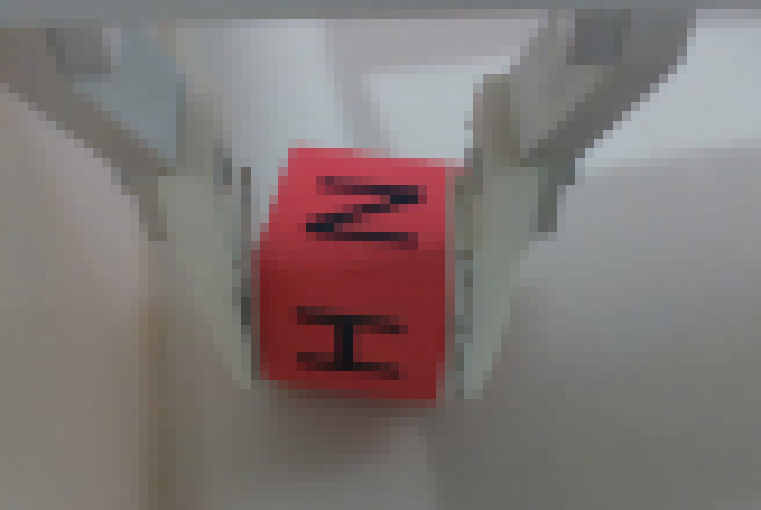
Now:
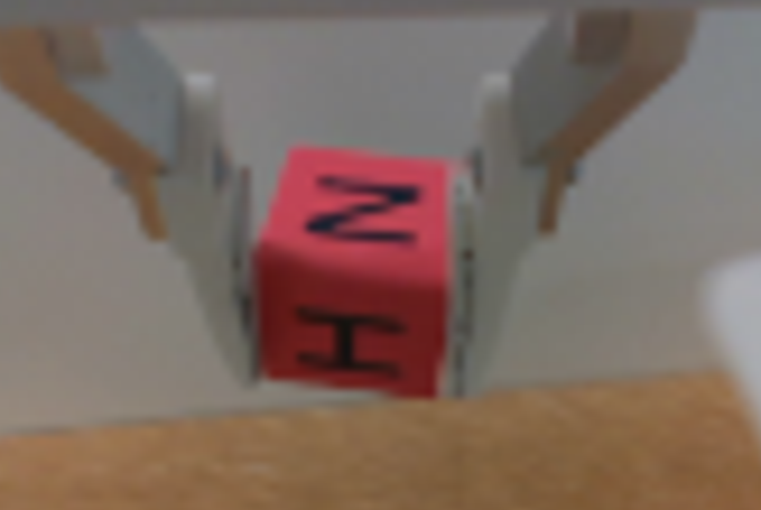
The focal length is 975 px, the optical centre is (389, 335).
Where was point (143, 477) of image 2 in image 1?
out of view
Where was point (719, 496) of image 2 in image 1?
out of view
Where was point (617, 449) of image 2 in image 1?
out of view
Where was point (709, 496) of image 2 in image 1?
out of view
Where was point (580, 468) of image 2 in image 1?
out of view
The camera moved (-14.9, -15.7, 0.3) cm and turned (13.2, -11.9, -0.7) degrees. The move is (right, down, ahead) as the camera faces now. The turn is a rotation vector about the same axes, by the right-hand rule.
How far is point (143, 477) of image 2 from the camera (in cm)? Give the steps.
Match in image 1: out of view, so can't triangulate
Estimated depth ≈ 43.8 cm
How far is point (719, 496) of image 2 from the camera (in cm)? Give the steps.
Match in image 1: out of view, so can't triangulate
Estimated depth ≈ 39.9 cm
